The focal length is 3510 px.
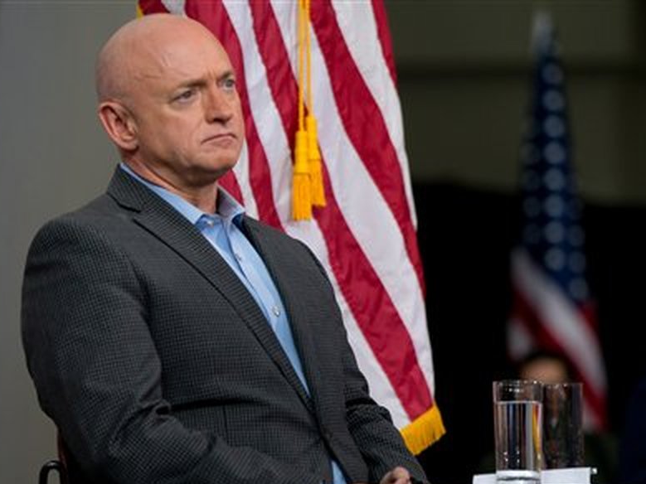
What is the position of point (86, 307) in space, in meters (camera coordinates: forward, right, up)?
(4.86, -0.33, -0.09)

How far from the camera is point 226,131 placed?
534cm

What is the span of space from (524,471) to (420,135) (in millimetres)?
7966

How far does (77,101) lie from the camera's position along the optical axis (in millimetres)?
7457

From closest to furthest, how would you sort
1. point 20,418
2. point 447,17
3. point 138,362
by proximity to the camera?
point 138,362, point 20,418, point 447,17

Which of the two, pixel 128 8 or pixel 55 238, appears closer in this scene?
pixel 55 238

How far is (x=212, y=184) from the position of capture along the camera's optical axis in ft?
17.9

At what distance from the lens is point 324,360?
17.9 ft

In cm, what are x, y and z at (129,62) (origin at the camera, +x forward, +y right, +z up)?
(534, -29, 27)

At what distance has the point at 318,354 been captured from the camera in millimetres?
5426

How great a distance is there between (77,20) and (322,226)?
953 millimetres

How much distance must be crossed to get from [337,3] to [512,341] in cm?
546

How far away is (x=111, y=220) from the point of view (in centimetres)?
513

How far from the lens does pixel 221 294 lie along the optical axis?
5.12m

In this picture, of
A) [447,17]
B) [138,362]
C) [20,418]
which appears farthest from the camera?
[447,17]

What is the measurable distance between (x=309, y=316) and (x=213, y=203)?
238 mm

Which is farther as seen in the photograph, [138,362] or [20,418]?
[20,418]

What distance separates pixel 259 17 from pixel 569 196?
602 centimetres

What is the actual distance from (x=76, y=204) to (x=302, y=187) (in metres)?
0.90

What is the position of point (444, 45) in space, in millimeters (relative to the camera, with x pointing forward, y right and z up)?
(12852, 447, 722)

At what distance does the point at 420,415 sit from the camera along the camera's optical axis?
7.12m

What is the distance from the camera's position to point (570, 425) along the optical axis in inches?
203

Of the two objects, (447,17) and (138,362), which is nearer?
(138,362)
